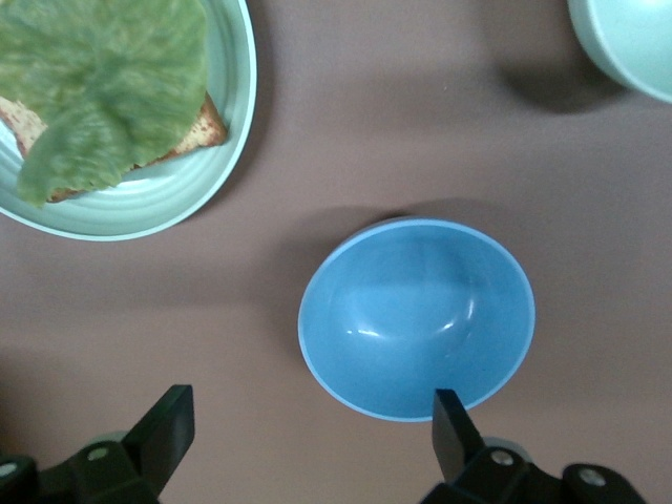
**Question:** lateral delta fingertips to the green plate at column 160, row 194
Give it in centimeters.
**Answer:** It's 10.2 centimeters to the left.

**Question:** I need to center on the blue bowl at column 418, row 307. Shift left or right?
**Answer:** Hmm, right.

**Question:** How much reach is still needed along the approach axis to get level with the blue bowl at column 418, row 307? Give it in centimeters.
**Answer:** 12.1 centimeters along the approach axis.

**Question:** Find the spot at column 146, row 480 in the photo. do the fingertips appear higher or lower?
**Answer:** The fingertips are higher in the photo.

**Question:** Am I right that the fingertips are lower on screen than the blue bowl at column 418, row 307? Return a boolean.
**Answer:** True.

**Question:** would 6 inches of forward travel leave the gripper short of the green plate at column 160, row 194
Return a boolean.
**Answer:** False

